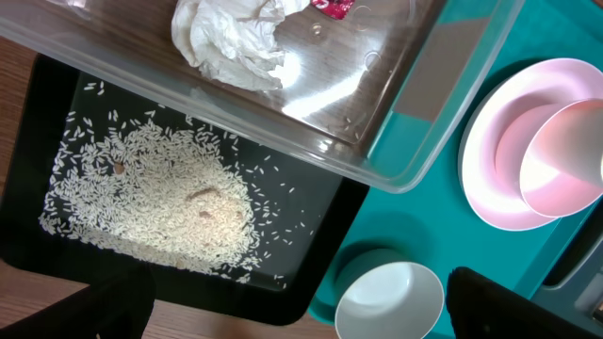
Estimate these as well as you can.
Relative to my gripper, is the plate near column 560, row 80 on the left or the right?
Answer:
Right
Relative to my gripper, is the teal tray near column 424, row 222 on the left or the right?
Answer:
Right
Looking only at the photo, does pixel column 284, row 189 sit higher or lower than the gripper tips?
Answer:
Higher
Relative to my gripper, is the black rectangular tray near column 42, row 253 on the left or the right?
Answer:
Left
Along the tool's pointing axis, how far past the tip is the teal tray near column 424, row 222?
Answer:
214 mm
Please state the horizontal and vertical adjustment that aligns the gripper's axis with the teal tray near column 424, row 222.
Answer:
Right by 138 mm, then down by 133 mm
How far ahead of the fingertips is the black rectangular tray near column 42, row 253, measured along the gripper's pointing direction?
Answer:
142 mm
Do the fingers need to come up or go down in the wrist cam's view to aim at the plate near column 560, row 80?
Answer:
Up
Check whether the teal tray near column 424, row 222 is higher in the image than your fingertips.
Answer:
Yes
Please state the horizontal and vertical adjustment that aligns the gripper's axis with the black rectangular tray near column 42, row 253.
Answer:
Left by 236 mm, then down by 117 mm
